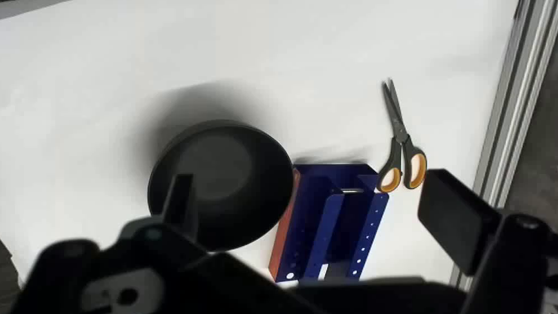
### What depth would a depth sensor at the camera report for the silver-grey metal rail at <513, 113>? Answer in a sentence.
The estimated depth of the silver-grey metal rail at <513, 113> from the camera is 68.5 centimetres.

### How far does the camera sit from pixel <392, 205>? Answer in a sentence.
Pixel <392, 205> appears at a camera distance of 69.0 centimetres.

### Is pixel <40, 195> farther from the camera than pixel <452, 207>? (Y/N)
Y

